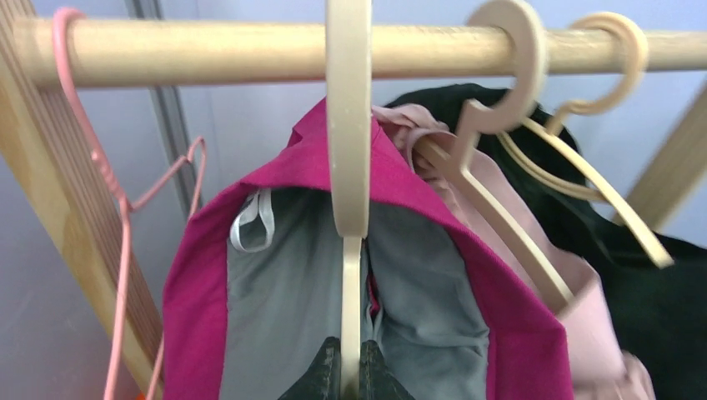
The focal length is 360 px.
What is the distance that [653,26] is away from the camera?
457 millimetres

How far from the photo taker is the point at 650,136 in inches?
23.57

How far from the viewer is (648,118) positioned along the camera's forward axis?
1.870ft

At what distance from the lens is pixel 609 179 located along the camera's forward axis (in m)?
0.687

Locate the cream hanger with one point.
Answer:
(348, 125)

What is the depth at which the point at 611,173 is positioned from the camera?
67.8 centimetres

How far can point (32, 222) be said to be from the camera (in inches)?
12.99
